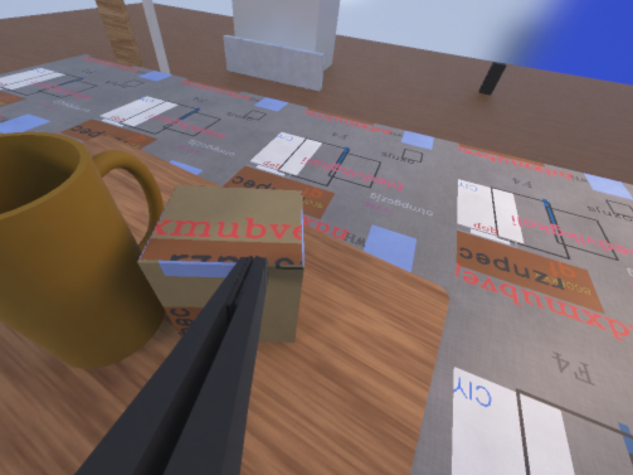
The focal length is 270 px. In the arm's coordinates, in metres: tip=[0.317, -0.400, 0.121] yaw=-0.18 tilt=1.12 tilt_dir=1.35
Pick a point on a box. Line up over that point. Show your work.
Box: pixel (217, 241)
Going straight down, the gripper lands at: (261, 345)
Error right in the image ≈ -0.020 m
Error up in the image ≈ 0.014 m
Image right, in the arm's axes = (cos(yaw), sin(yaw)) = (cos(-0.18), sin(-0.18)) = (0.984, -0.179)
Image up, in the arm's axes = (-sin(yaw), cos(yaw)) = (0.179, 0.984)
Move = error right · image right + error up · image up = -0.020 · (0.984, -0.179) + 0.014 · (0.179, 0.984) = (-0.017, 0.017) m
New position = tip + move = (0.317, -0.400) + (-0.017, 0.017) = (0.300, -0.383) m
Distance to move = √((-0.017)² + 0.017²) = 0.024 m
Lined up before moving (within 0.02 m)? 0.024 ≥ 0.02, so no
